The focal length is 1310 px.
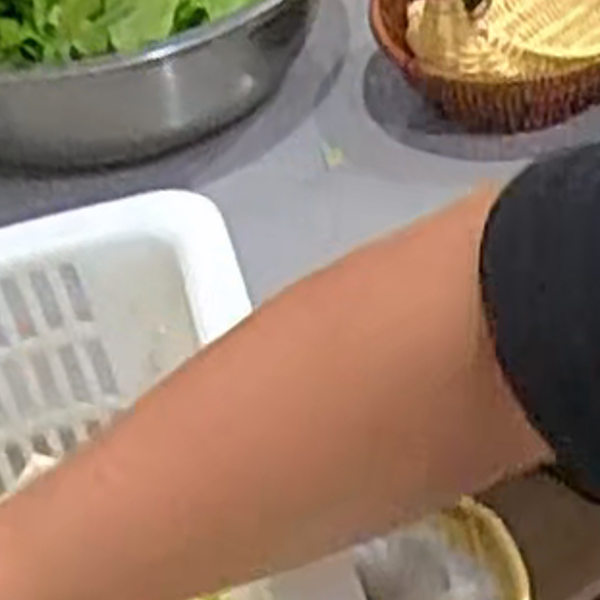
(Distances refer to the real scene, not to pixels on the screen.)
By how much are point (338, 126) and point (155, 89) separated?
106 millimetres

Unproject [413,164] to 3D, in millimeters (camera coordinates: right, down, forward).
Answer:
(64, -76, 737)

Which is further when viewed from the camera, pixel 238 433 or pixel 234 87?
pixel 234 87

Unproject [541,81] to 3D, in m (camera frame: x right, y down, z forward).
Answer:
(0.129, -0.116, 0.692)

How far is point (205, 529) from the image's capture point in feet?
1.124

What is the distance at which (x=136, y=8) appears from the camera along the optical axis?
77.7cm

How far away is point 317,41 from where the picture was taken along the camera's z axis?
85.3 centimetres

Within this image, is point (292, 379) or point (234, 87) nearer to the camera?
point (292, 379)

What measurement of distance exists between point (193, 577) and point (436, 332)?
3.80 inches

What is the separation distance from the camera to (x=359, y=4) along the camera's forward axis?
0.879 metres

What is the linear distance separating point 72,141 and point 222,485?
0.470m

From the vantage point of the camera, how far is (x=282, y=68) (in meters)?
0.784

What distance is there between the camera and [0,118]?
758 mm

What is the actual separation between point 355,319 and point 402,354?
1.5cm

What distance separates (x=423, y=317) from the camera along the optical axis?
1.031 feet

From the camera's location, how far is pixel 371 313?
0.321 metres

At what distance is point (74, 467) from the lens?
34.9 centimetres

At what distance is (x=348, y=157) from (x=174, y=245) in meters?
0.228

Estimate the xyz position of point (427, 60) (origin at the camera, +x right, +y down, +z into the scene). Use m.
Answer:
(0.070, -0.130, 0.711)

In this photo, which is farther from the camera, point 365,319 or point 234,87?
point 234,87

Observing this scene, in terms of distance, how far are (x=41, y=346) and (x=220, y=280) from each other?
0.078m
